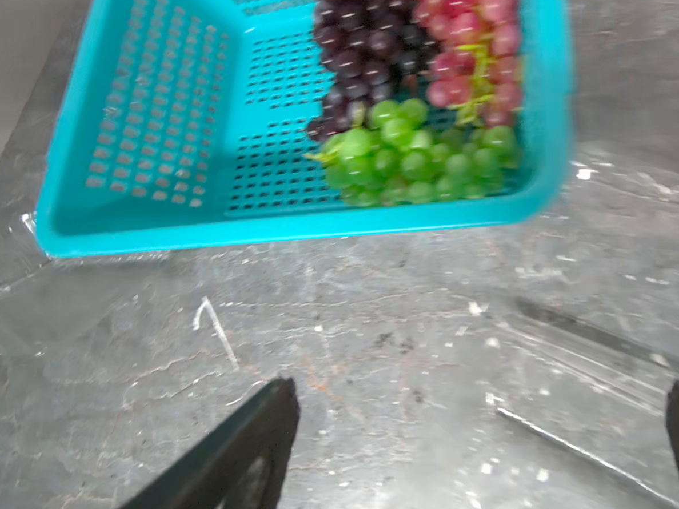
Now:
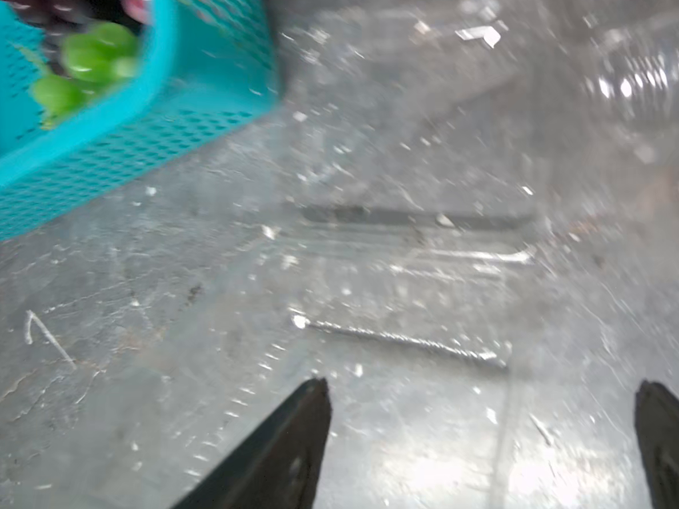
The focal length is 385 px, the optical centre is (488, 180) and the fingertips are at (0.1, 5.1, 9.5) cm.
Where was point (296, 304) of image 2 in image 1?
[489, 386]
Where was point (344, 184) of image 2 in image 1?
[561, 290]
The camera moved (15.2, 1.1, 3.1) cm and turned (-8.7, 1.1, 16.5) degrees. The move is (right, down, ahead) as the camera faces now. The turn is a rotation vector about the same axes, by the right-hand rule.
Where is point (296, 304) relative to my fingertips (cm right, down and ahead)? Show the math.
Same point in image 1: (489, 386)
Lens distortion: small
With the camera's turn undone = (489, 386) rotated by (8.7, -1.1, -16.5) degrees = (529, 309)
Parallax in x = 529 - 296 = 233 px
Pixels from centre = 529 - 488 = 41 px
Depth = (focal length × move right - pixels from centre × move ahead) / parallax = (385 × 15.2 - 41 × 3.1) / 233 = (5852 - 127.1) / 233 = 5724.9 / 233 = 24.6 cm
Right of the camera ≈ -12.1 cm
Down from the camera ≈ 7.4 cm
From the fingertips = (right, down, depth) - fingertips = (-12.1, 7.4, 24.6) - (0.1, 5.1, 9.5) = (-12.2, 2.3, 15.1) cm
Between the fingers? no
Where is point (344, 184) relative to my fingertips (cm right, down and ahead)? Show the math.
Same point in image 1: (561, 290)
Lens distortion: small
With the camera's turn undone = (561, 290) rotated by (8.7, -1.1, -16.5) degrees = (571, 206)
Parallax in x = 571 - 344 = 227 px
Pixels from centre = 571 - 488 = 83 px
Depth = (focal length × move right - pixels from centre × move ahead) / parallax = (385 × 15.2 - 83 × 3.1) / 227 = (5852 - 257.3) / 227 = 5594.7 / 227 = 24.6 cm
Right of the camera = (x - centre x) × depth / focal length = (344 - 488) × 24.6 / 385 = -9.2 cm
Down from the camera = (y - centre y) × depth / focal length = (184 - 180) × 24.6 / 385 = 0.3 cm
From the fingertips = (right, down, depth) - fingertips = (-9.2, 0.3, 24.6) - (0.1, 5.1, 9.5) = (-9.3, -4.8, 15.1) cm
Between the fingers? no
